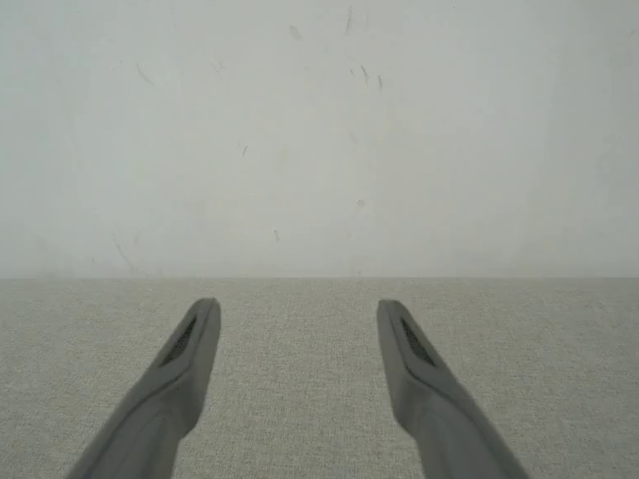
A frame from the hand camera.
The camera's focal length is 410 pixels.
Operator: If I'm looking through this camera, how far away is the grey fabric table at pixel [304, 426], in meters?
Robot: 0.263 meters
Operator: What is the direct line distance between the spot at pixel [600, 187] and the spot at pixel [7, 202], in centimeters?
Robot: 85.9 centimeters
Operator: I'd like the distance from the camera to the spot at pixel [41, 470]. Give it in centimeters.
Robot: 23.8 centimeters
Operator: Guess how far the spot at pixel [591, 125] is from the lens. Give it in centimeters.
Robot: 49.1 centimeters
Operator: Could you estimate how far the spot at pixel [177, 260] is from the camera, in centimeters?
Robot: 64.7 centimeters
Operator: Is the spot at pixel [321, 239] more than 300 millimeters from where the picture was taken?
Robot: yes
